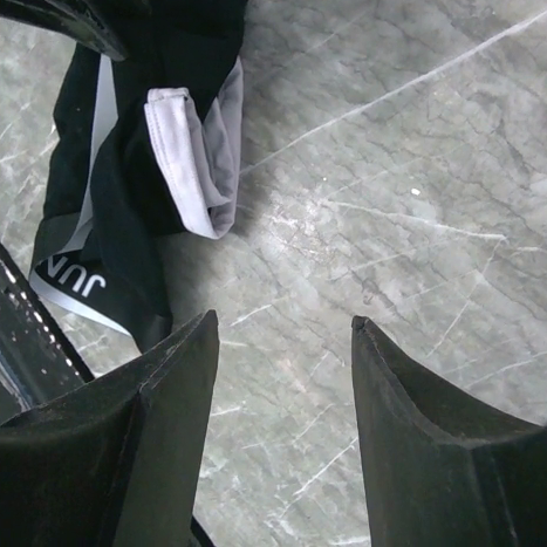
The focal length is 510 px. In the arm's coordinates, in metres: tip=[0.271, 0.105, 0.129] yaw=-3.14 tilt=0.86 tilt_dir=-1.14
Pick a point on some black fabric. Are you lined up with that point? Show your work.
Black fabric: at (186, 42)
Going straight down, the gripper lands at: (394, 277)
Error right in the picture: about -0.098 m
Error up in the picture: about 0.117 m
Picture right, in the arm's axes = (cos(yaw), sin(yaw)) = (cos(-3.14), sin(-3.14)) = (-1.000, -0.002)
Picture up, in the arm's axes = (-sin(yaw), cos(yaw)) = (0.002, -1.000)
Move = error right * picture right + error up * picture up = -0.098 * (-1.000, -0.002) + 0.117 * (0.002, -1.000) = (0.098, -0.117) m
Goal = tip + move = (0.271, 0.105) + (0.098, -0.117) = (0.369, -0.012) m
Length of the move = sqrt(0.098^2 + (-0.117)^2) = 0.153 m
Lined up (within 0.02 m)? 0.153 >= 0.02, so no
